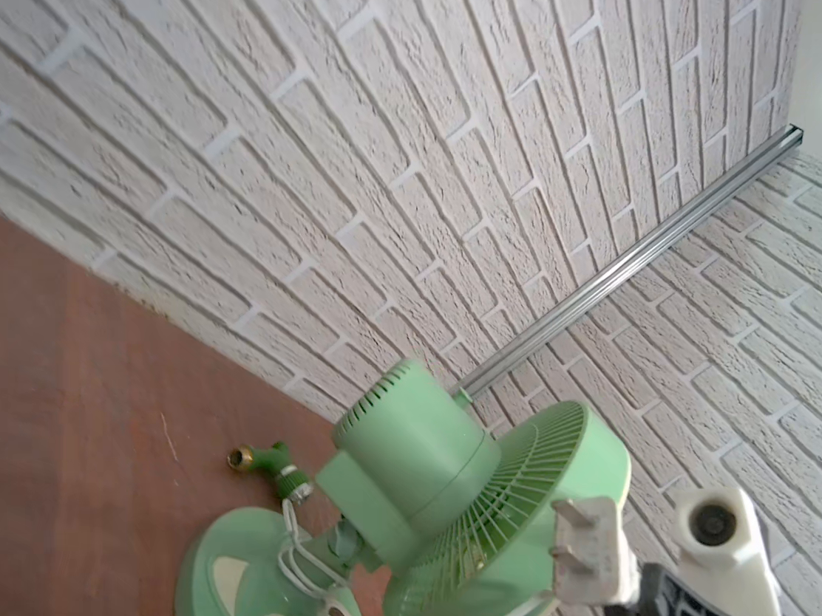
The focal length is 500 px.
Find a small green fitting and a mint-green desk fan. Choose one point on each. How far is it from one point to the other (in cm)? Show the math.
Small green fitting: at (267, 462), depth ~ 52.6 cm
Mint-green desk fan: at (445, 495), depth ~ 35.6 cm
Offset across the image ~ 18.9 cm
Depth offset = 52.6 - 35.6 = 17.0 cm
Straight-line distance = sqrt(offset across the image**2 + depth offset**2) = sqrt(18.9**2 + 17.0**2) = 25.4 cm
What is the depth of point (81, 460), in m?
0.354
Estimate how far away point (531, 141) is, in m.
0.670
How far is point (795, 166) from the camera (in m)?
0.873
